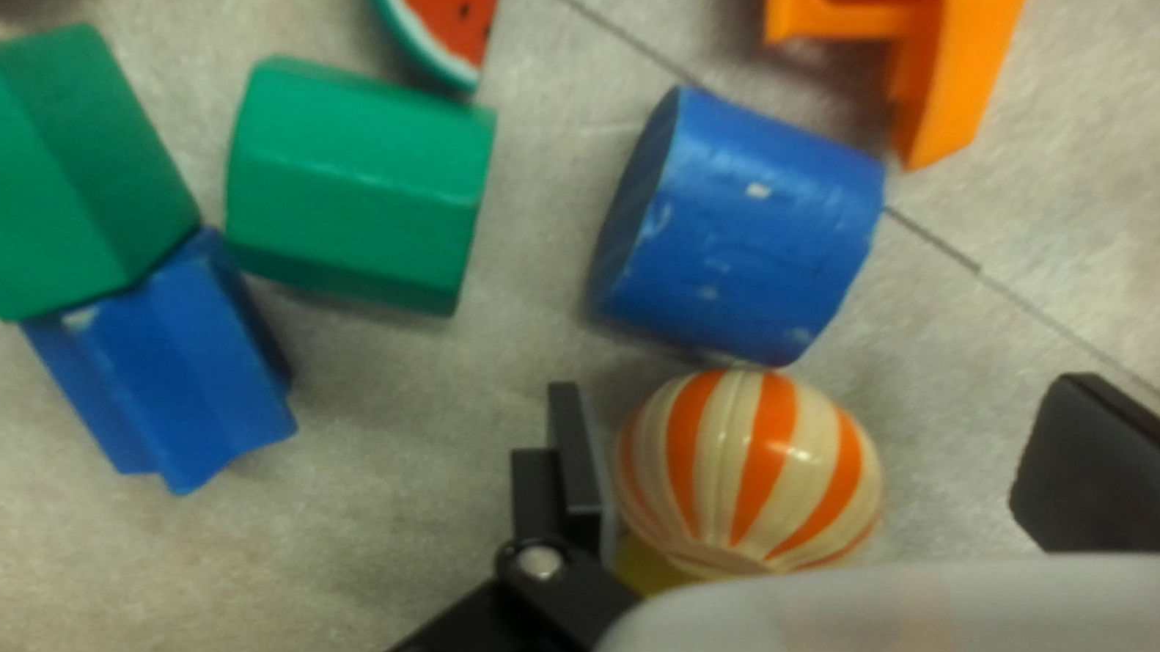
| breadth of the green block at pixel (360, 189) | 4.0 centimetres |
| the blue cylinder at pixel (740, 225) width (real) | 4.6 centimetres |
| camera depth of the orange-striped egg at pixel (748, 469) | 14.4 centimetres |
